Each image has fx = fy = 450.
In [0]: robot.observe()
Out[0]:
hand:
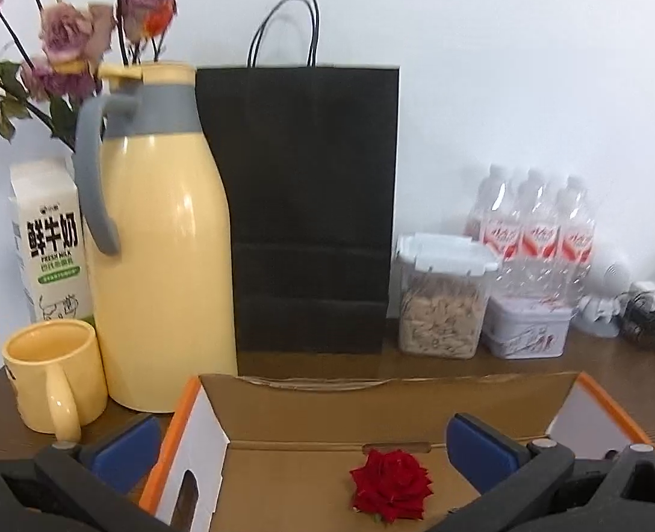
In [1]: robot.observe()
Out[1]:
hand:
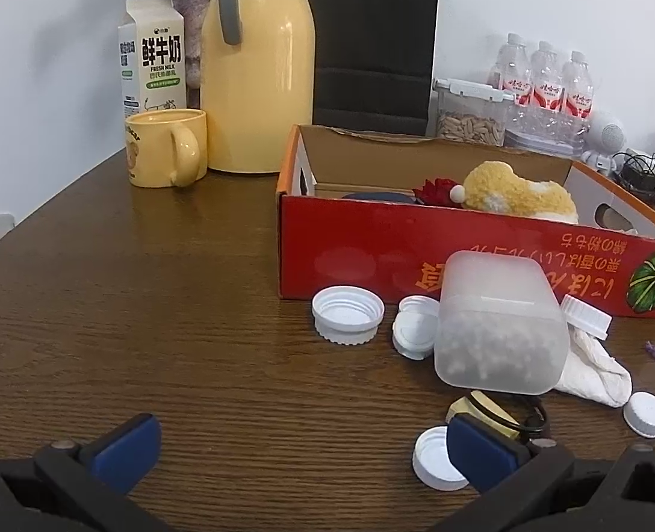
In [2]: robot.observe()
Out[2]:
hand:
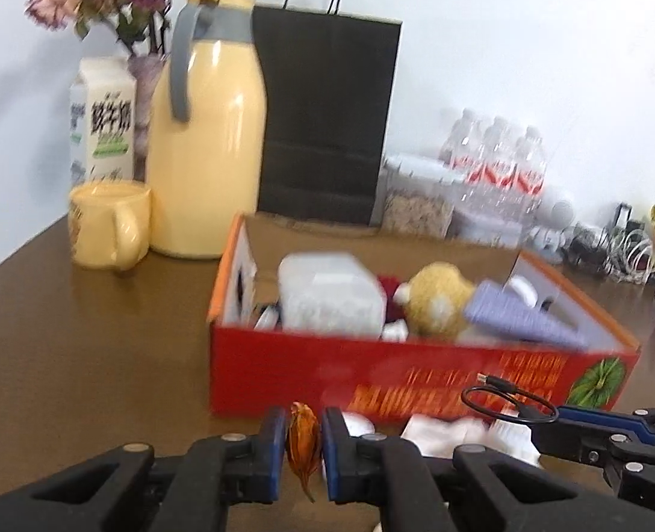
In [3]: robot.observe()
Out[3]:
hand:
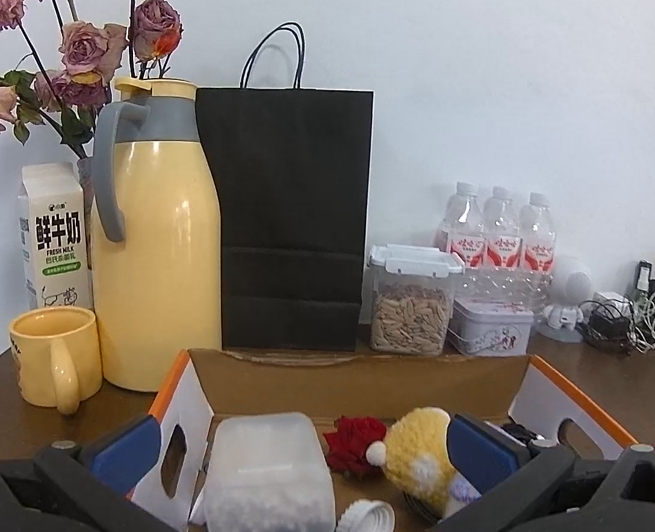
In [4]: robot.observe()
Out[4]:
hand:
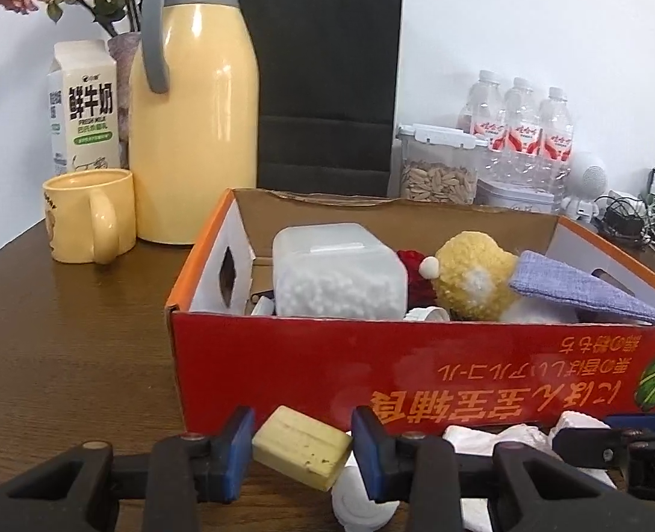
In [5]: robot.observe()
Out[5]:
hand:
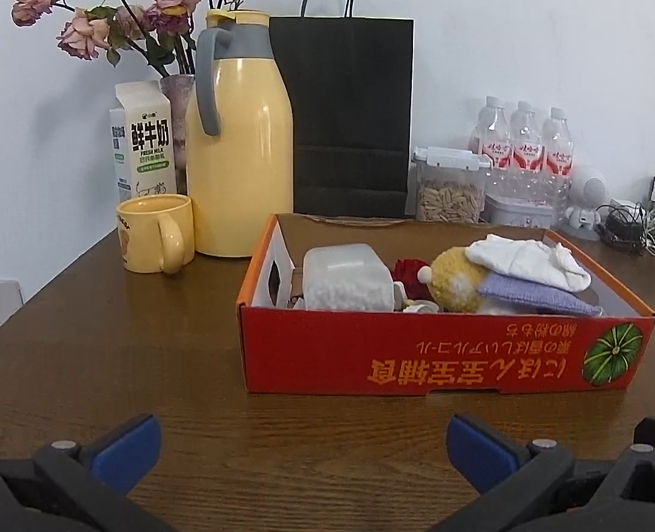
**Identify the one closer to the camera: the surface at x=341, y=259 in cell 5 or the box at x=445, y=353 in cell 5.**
I'd say the box at x=445, y=353 in cell 5.

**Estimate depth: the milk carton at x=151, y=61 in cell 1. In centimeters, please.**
It's about 52.0 cm away.

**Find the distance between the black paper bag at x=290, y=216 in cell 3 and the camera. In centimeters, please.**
Roughly 54.5 cm from the viewpoint.

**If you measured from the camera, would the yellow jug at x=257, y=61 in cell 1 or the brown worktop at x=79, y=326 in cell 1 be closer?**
The brown worktop, I think.

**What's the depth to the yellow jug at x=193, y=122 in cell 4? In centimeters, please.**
About 40.0 cm.

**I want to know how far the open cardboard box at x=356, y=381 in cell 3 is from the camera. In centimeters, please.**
38.5 cm, roughly.

